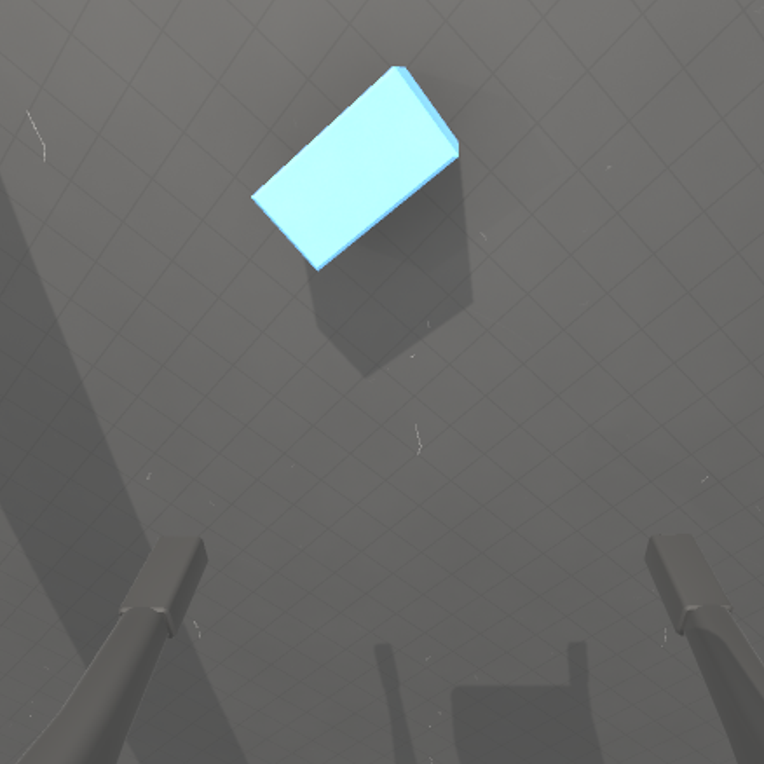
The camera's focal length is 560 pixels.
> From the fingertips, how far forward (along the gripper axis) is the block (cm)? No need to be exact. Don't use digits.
nine centimetres
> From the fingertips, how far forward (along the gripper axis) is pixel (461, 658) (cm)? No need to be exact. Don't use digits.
thirteen centimetres
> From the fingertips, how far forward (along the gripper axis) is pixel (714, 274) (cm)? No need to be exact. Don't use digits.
thirteen centimetres
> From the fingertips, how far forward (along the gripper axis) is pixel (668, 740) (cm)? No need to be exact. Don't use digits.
twelve centimetres
